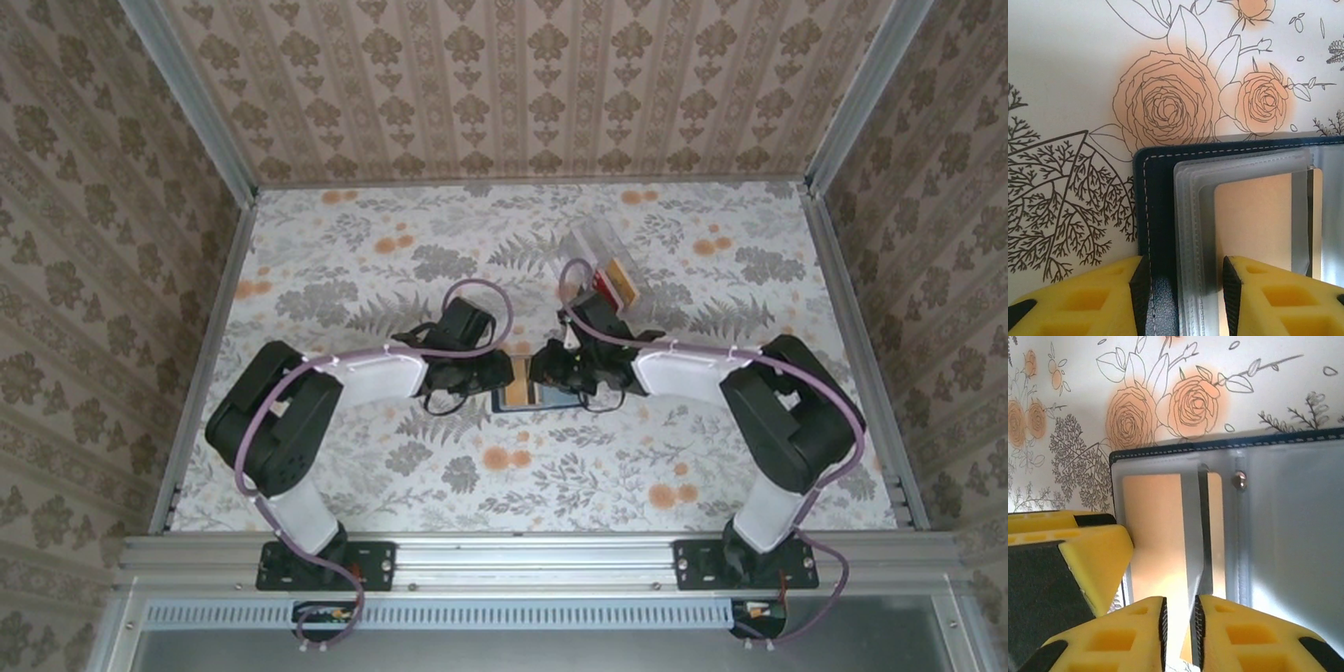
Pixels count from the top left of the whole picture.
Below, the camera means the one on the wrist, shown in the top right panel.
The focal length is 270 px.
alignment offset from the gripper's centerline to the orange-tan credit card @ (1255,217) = Right 3 cm; up 1 cm
